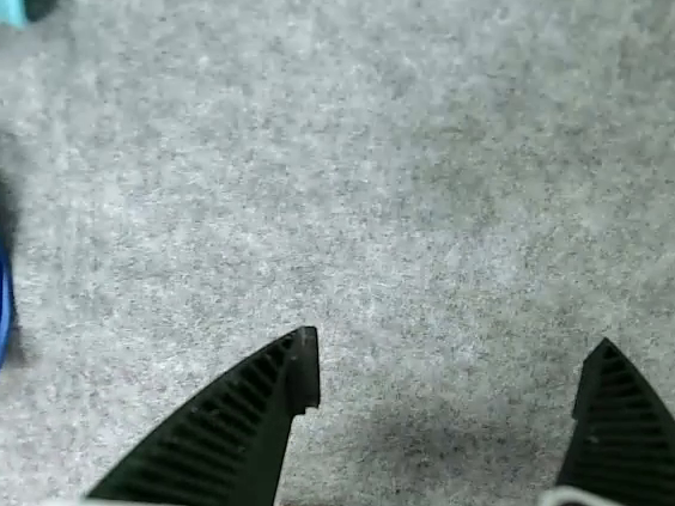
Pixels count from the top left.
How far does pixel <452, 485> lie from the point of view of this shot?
215 millimetres
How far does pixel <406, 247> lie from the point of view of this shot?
176 millimetres
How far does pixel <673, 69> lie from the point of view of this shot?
153 millimetres
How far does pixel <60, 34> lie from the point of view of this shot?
151 millimetres
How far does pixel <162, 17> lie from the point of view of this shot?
149 millimetres
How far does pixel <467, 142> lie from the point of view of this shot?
162 millimetres
